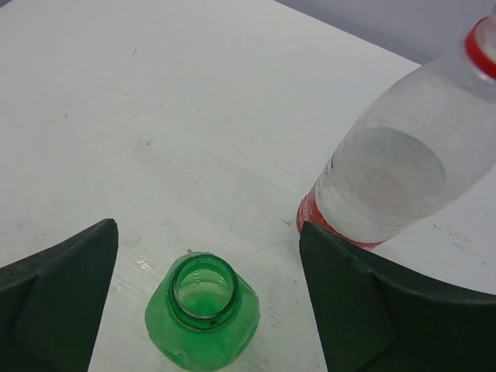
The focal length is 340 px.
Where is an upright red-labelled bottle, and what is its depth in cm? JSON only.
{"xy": [385, 174], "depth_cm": 16.1}
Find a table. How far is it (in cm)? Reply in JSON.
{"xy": [44, 116], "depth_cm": 35.6}
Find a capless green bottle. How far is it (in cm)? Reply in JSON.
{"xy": [203, 314], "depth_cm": 13.3}
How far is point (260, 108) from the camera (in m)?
0.37
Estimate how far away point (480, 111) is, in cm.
12.4
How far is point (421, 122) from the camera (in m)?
0.14
